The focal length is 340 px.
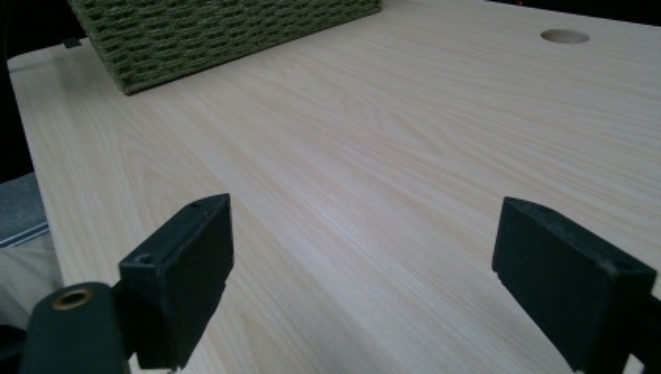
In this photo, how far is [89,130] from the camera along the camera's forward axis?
322mm

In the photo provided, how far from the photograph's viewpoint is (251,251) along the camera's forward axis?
0.196 m

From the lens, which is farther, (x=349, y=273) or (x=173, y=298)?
(x=349, y=273)

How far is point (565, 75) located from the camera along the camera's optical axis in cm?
31.8

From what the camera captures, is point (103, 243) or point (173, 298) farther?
point (103, 243)

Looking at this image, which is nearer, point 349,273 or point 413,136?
point 349,273

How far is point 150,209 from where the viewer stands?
0.756 feet

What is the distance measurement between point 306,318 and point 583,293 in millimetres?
122

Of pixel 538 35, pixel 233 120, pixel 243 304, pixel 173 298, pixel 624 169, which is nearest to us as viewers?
pixel 173 298

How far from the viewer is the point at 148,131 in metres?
0.308

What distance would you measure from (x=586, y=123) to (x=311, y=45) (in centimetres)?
30.5

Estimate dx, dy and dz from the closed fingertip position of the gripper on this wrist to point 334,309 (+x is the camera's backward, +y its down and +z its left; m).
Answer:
(-0.053, 0.053, 0.007)

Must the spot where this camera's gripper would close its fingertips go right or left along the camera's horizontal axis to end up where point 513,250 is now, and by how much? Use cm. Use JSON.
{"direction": "right", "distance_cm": 4.0}

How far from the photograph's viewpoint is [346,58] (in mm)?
389

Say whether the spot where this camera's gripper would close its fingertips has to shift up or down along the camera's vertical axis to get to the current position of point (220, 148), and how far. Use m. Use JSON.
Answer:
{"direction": "up", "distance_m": 0.037}

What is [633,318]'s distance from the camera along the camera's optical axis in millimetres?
64

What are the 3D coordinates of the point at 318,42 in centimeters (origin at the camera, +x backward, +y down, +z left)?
(-43.2, -18.4, 1.4)

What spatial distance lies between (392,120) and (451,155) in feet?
0.206

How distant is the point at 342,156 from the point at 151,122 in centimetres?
19.4

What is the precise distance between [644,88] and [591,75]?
0.040m

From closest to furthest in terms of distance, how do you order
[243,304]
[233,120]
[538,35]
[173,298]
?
[173,298], [243,304], [233,120], [538,35]

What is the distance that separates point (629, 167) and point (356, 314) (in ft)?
0.673

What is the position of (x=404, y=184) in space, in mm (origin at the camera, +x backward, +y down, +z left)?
(-226, -1, -50)

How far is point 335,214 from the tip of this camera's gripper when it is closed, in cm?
10.0

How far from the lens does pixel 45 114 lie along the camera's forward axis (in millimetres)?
357

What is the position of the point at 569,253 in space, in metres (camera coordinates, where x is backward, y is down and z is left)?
(-0.071, 0.014, -0.051)

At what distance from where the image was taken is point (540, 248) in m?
0.080
